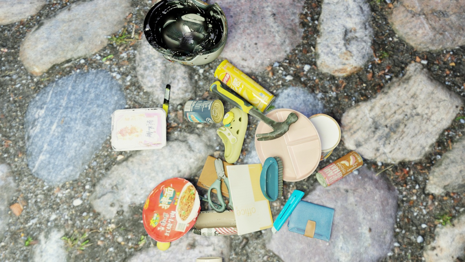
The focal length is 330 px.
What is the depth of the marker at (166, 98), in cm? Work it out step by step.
Opposite edges: (169, 84), (166, 117)
True size parallel to the image plane ≈ 11.2 cm
Size in pixels = √((169 - 166)² + (117 - 84)²) = 33 px
Depth = focal length · true size / size in pixels = 330 · 11.2 / 33 = 112.0 cm
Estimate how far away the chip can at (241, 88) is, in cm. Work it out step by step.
Opposite edges: (218, 65), (270, 104)
True size parallel to the image plane ≈ 22.0 cm
Size in pixels = √((270 - 218)² + (104 - 65)²) = 65 px
Depth = focal length · true size / size in pixels = 330 · 22.0 / 65 = 111.7 cm
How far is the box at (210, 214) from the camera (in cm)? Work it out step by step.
Opposite edges: (192, 230), (237, 230)
True size parallel to the image plane ≈ 13.7 cm
Size in pixels = 237 - 192 = 45 px
Depth = focal length · true size / size in pixels = 330 · 13.7 / 45 = 100.5 cm
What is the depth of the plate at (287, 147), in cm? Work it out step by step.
Opposite edges: (288, 108), (288, 181)
True size parallel to the image plane ≈ 22.5 cm
Size in pixels = 181 - 108 = 73 px
Depth = focal length · true size / size in pixels = 330 · 22.5 / 73 = 101.7 cm
